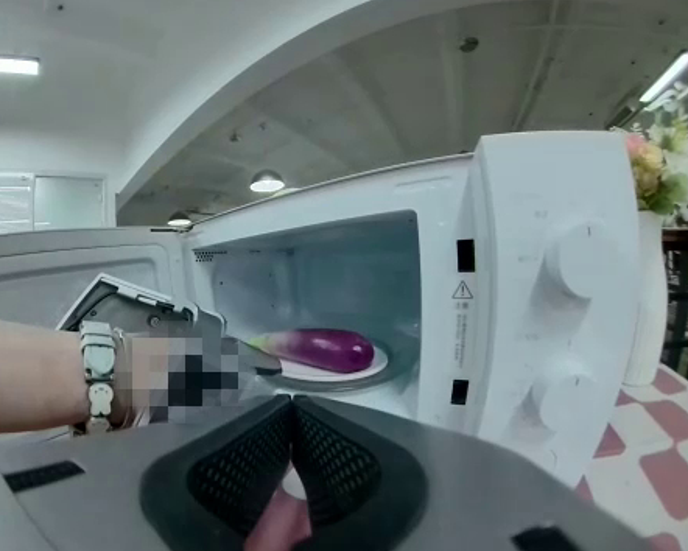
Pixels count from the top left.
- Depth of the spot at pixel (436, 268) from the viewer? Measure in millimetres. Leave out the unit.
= 168
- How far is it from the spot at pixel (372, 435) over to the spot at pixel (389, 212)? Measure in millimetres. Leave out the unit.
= 148
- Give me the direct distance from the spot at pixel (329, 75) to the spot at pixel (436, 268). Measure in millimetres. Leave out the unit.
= 3238
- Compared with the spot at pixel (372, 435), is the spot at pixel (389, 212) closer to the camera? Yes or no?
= no
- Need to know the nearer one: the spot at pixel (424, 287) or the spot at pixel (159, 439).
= spot at pixel (159, 439)
